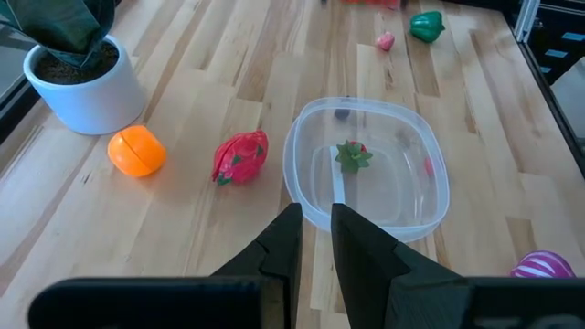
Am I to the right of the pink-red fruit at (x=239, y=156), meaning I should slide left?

Yes.

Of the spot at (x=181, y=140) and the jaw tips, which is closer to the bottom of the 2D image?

The jaw tips.

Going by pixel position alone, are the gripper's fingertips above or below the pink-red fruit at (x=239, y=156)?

Below.

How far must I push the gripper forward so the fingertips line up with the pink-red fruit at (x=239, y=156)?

19.0 cm.

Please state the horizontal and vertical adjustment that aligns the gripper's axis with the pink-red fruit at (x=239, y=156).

Left: 6.7 cm and down: 3.6 cm.

